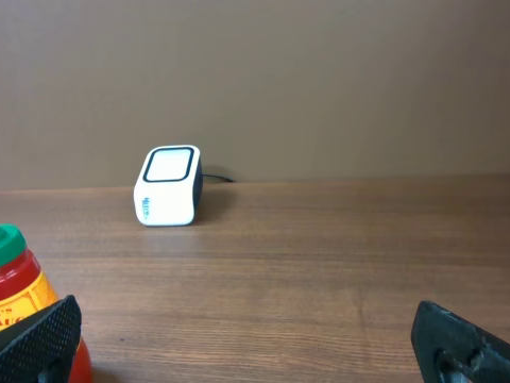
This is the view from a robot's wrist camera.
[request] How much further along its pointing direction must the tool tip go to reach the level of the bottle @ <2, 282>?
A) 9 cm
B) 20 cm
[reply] A
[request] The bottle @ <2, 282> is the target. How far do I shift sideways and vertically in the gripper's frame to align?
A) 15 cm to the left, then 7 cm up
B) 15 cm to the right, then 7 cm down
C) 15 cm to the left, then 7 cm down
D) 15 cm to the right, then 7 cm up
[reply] C
